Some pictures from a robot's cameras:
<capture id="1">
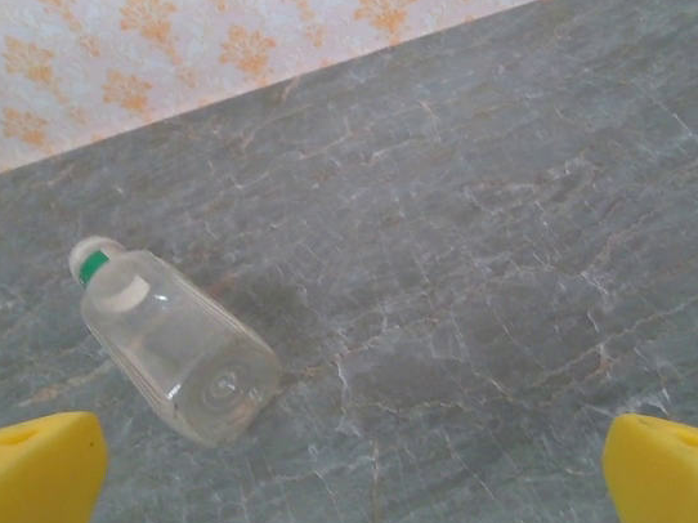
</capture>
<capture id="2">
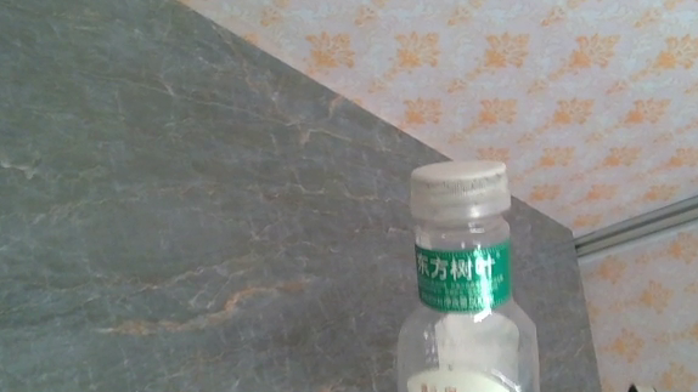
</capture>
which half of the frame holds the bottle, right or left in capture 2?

right

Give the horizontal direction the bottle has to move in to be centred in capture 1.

right

